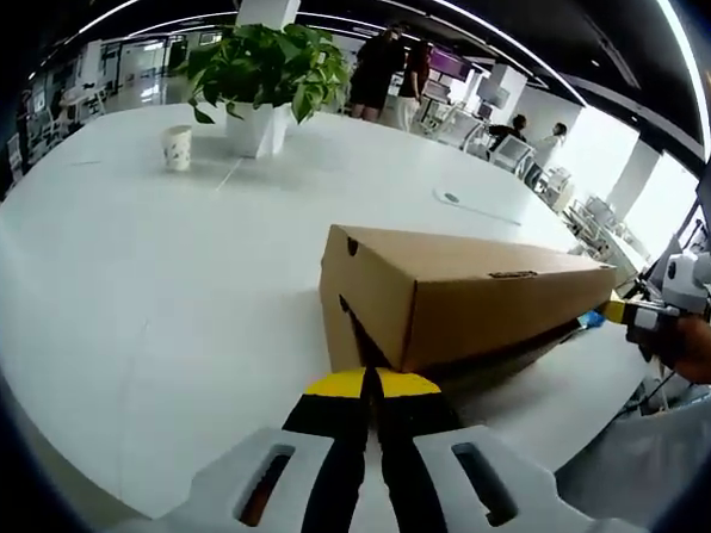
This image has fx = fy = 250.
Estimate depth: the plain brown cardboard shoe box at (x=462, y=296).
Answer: around 9.4 cm
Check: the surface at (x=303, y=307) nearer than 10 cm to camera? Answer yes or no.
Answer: no
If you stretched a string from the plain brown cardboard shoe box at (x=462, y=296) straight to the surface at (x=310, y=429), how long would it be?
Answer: around 7.5 cm
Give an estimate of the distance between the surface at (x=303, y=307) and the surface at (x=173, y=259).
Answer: around 18.3 cm
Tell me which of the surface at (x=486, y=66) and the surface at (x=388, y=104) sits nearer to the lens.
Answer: the surface at (x=388, y=104)
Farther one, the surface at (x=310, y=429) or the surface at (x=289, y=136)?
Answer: the surface at (x=289, y=136)
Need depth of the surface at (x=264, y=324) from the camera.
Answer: around 24.0 cm
